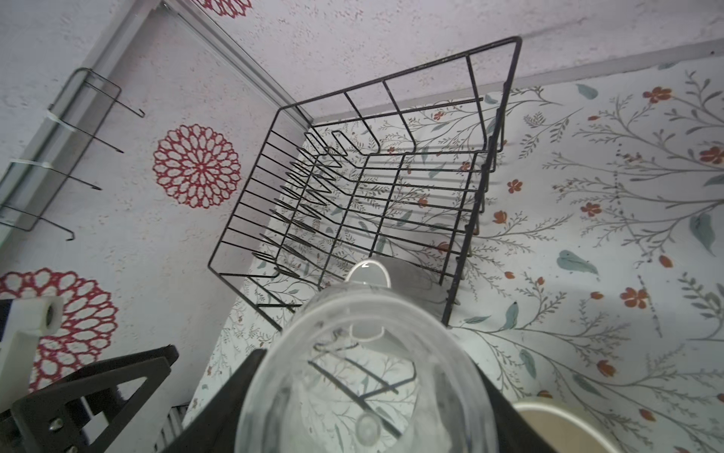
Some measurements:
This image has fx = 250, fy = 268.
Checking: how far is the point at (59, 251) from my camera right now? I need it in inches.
It's 16.9 inches away.
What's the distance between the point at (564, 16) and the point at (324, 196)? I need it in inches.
I'd say 16.8 inches.
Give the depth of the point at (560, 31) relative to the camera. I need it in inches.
Close to 12.3 inches.
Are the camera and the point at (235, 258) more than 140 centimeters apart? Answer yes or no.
No.
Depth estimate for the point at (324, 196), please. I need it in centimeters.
Roughly 52.4 centimeters from the viewpoint.
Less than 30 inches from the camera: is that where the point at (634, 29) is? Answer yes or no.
Yes.
